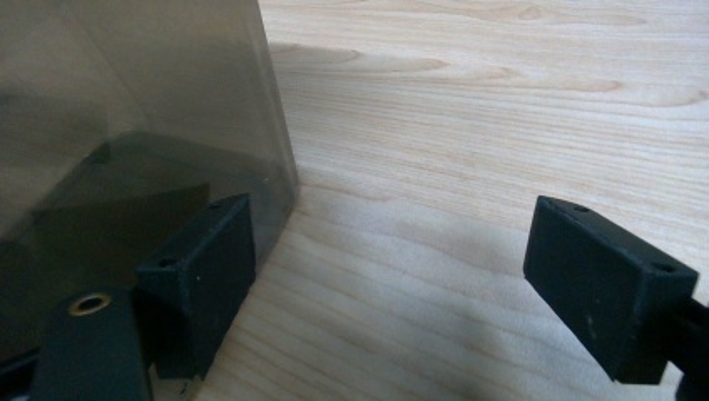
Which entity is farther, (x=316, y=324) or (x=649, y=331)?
(x=316, y=324)

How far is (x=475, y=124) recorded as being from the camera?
0.169m

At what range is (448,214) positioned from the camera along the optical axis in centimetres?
14.3

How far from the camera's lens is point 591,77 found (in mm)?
178

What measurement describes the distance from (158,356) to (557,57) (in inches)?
8.47

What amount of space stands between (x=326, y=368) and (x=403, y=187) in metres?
0.076

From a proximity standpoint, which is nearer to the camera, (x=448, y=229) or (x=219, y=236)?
(x=219, y=236)

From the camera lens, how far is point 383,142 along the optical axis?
17.0cm

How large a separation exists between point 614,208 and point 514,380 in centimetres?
7.7

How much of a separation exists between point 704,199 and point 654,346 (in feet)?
0.341

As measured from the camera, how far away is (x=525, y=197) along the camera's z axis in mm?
143

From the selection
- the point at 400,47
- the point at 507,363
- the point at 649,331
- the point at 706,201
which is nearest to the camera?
the point at 649,331

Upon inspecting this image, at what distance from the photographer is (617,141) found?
0.154m

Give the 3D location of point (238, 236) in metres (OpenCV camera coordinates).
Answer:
(-0.028, 0.009, 0.088)

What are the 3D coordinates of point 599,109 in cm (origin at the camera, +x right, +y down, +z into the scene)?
(11.2, -4.2, 16.5)

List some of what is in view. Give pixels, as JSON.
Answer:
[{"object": "box wall", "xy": [126, 109]}]

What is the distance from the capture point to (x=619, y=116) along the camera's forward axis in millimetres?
161

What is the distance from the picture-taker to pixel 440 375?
11.1 centimetres
